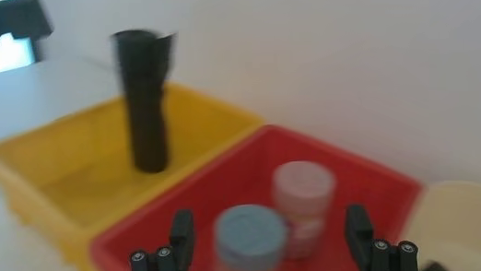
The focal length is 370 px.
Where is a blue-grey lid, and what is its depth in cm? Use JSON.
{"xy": [251, 231], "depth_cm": 25.7}
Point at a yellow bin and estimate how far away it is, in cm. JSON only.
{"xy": [66, 177], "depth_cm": 41.4}
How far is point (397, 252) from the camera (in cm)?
14.4
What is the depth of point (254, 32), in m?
0.467
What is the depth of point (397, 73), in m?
0.385
